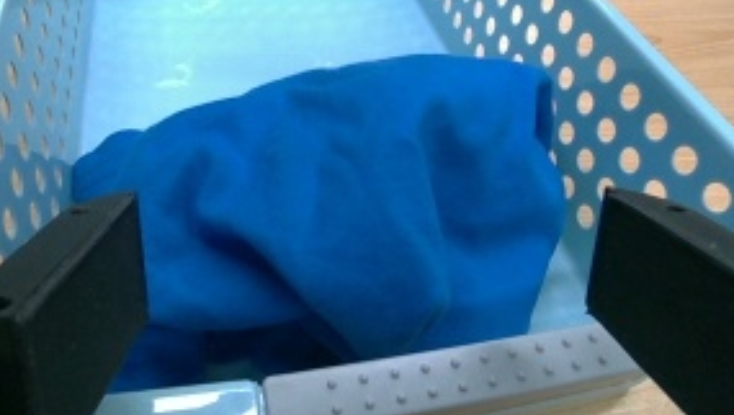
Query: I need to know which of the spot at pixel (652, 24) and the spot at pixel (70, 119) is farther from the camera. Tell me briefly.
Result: I think the spot at pixel (652, 24).
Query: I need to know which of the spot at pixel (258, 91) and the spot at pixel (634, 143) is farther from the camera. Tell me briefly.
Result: I think the spot at pixel (634, 143).
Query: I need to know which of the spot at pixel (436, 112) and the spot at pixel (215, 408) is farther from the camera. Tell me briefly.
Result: I think the spot at pixel (436, 112).
